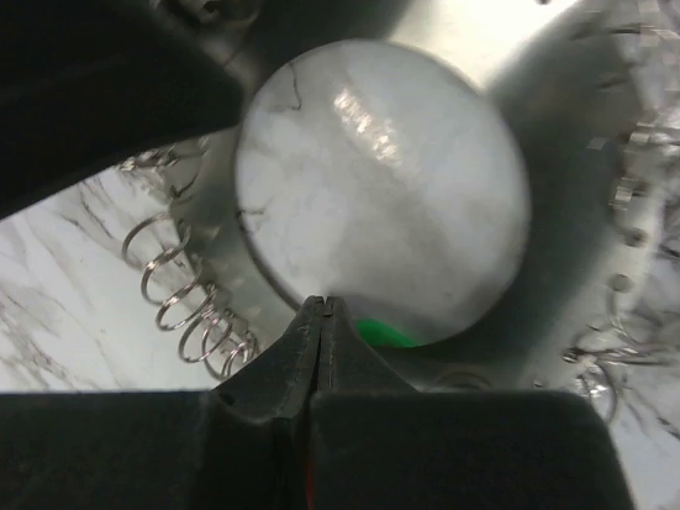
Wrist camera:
**Does the point at (307, 96) lie beyond 0.086m of the camera? Answer yes or no.**
yes

**Compute the depth of the point at (53, 337) in camera coordinates. Roughly is fine.**
Estimated at 0.22m.

**What's the z-distance of the point at (386, 120) from the camera? Roughly is fine.**
I'd say 0.13m.

**What's the distance to the point at (170, 122) from the camera position? Roughly is fine.**
It's about 0.11m away.

**How far does the camera sit from the point at (295, 256)? Roughly is fine.**
0.15m.

**The point at (533, 164) is less than 0.3m from camera, true? Answer yes or no.**
yes

**What distance is the point at (467, 59) from the camera at? Roughly is fine.**
It's about 0.11m away.

